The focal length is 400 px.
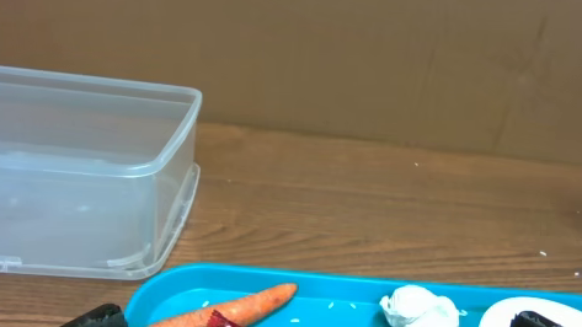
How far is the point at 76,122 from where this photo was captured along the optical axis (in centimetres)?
43.3

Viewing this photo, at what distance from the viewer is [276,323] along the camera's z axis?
29.2cm

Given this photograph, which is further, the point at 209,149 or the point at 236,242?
the point at 209,149

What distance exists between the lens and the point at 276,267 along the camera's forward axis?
34.9cm

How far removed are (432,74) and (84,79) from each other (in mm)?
441

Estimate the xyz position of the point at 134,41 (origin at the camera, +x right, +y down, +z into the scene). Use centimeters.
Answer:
(-21.0, -16.5, 56.5)

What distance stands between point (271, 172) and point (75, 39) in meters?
0.326

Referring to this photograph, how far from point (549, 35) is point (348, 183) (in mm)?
360

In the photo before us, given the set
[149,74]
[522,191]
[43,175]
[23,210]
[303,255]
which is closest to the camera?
[43,175]

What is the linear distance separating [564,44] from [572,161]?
0.200m

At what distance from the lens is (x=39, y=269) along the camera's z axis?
31.3cm

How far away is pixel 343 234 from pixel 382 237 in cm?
4.0

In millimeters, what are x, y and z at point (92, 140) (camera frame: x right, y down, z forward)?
(-211, -24, 443)

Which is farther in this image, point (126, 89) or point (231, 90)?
point (231, 90)

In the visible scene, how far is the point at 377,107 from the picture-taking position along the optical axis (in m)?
0.598

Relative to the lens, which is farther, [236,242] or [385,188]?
[385,188]

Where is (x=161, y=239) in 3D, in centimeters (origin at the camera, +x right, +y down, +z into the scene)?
(-10.9, 6.4, 34.3)

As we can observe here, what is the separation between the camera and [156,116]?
424mm

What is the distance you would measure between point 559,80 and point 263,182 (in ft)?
1.524

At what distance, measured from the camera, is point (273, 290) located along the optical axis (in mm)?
300

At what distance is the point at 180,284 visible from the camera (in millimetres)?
307

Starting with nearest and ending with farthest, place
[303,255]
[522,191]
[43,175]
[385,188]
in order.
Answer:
[43,175], [303,255], [385,188], [522,191]

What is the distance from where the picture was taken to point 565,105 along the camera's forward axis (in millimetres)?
587
